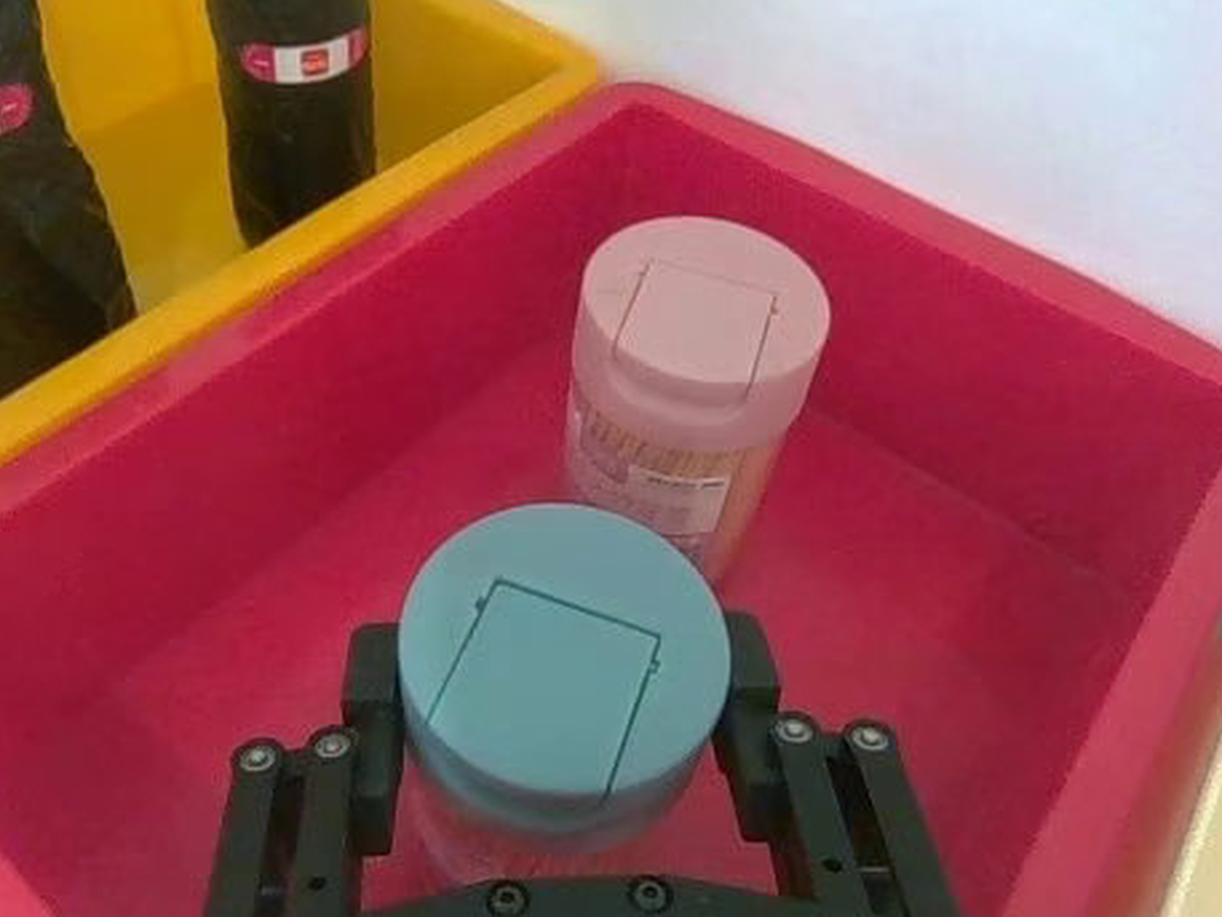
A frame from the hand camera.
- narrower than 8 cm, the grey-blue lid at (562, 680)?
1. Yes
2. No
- 1.
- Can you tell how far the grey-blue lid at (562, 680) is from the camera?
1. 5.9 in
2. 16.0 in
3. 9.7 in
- 1.
